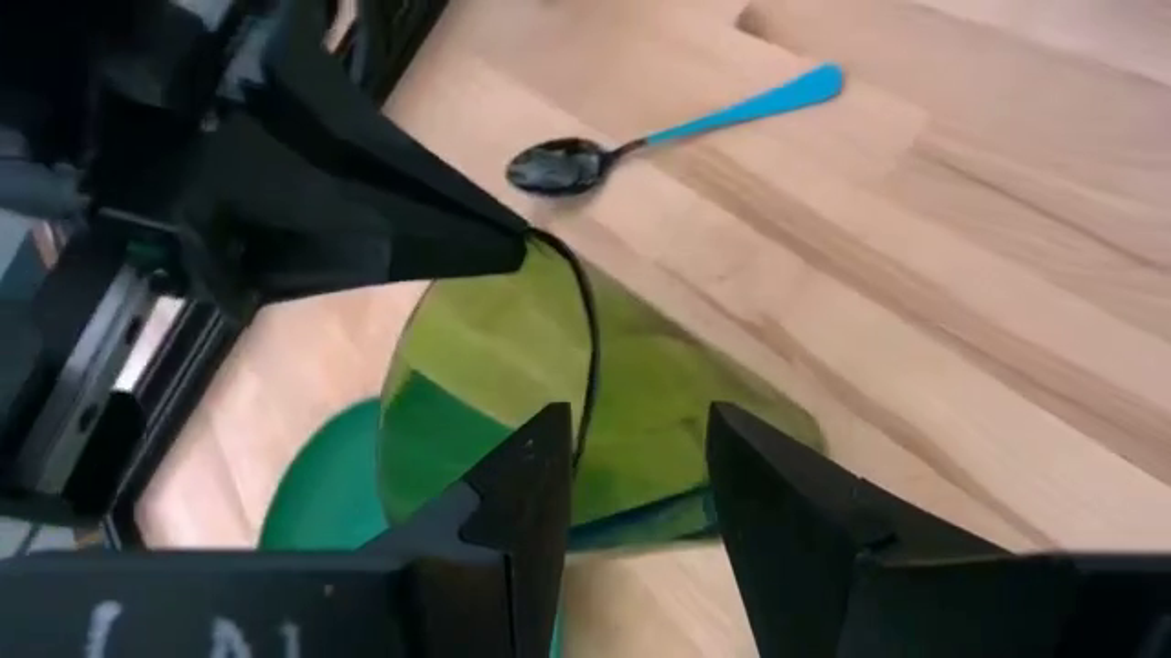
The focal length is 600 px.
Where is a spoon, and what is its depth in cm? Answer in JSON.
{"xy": [558, 167], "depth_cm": 36.3}
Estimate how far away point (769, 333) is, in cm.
30.2
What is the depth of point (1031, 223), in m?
0.256
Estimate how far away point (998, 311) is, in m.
0.256
